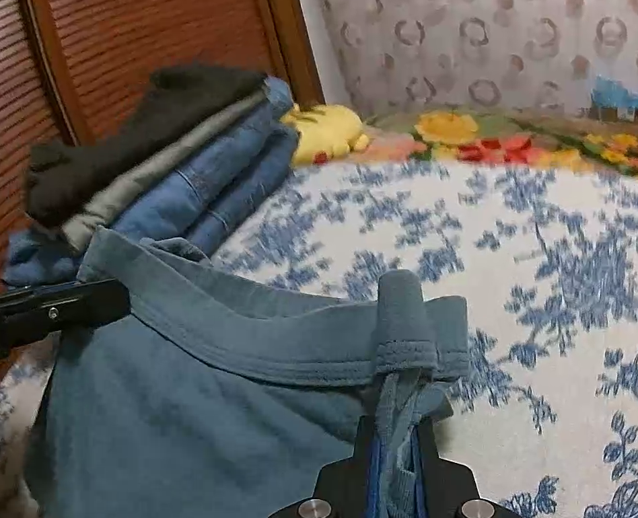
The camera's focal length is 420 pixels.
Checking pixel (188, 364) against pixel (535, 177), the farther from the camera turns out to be pixel (535, 177).
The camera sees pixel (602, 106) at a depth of 147.0 centimetres.
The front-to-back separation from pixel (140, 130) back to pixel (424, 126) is 99.0 centimetres.
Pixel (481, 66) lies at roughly 182.8 centimetres from the camera.
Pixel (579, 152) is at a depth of 99.4 centimetres.
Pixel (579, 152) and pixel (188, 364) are 118.2 centimetres apart.
